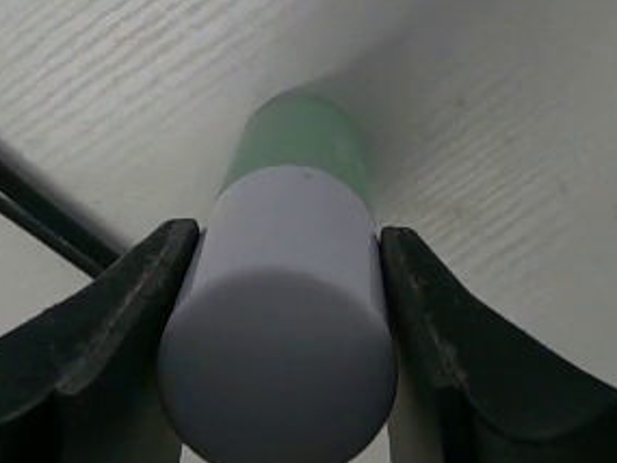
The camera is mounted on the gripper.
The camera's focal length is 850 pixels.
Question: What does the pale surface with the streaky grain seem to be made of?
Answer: It seems to be made of wood or a wood-look material.

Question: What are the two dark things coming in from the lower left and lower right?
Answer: The gripper's fingers

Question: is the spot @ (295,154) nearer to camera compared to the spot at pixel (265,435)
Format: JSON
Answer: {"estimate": false}

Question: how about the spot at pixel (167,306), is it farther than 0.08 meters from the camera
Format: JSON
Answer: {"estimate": true}

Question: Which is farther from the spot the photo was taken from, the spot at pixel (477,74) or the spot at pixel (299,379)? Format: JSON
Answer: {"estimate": "spot at pixel (477,74)"}

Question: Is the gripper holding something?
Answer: Yes, an object is held between the two gripper fingers.

